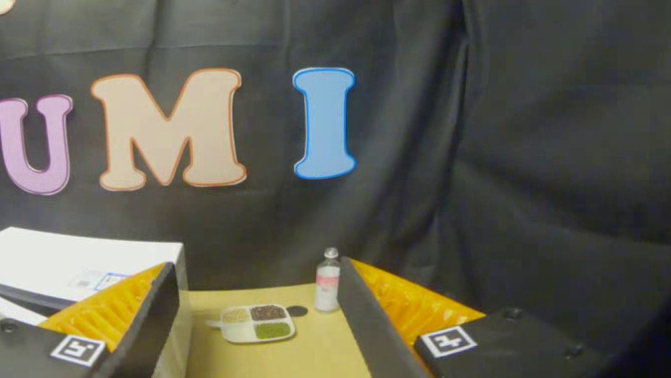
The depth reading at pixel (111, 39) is 564 mm.
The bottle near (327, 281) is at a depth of 738 mm.
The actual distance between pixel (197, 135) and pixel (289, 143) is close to 229 mm.
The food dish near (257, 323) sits 674 mm from the camera.
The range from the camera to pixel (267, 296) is 820 mm.
